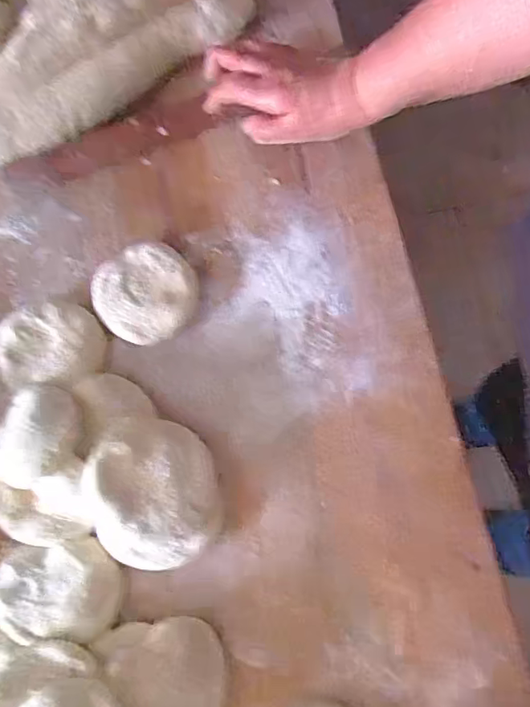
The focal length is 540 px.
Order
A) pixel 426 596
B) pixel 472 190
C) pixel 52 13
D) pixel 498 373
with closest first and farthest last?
pixel 426 596 < pixel 52 13 < pixel 498 373 < pixel 472 190

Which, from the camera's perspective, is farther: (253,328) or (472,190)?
(472,190)

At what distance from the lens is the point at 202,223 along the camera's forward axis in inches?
21.82

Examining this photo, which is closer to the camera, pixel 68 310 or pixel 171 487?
pixel 171 487

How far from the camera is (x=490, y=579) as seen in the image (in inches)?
17.04

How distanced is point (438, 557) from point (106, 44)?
1.841 feet

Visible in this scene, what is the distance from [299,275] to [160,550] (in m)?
0.277

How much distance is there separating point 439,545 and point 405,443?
0.086 m

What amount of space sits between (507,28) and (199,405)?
37.5 cm

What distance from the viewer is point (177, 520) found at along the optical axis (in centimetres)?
43.4

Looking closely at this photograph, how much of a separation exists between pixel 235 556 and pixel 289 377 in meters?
0.162

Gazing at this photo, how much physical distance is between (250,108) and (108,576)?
424mm

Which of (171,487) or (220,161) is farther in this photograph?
(220,161)

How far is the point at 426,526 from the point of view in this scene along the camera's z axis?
1.480 feet

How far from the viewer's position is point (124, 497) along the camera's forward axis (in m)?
0.436

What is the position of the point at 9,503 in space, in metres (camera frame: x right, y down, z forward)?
(-0.216, 0.126, 0.455)

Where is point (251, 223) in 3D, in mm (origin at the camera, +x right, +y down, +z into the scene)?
(-13, -130, 540)

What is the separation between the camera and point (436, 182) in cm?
130.2

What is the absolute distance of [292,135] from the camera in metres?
0.487

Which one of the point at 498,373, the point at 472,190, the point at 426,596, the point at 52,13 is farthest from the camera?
the point at 472,190

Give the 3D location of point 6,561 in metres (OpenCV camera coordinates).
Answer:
(-0.213, 0.172, 0.444)

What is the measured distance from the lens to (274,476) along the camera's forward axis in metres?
0.473

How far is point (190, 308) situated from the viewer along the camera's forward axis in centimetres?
50.3
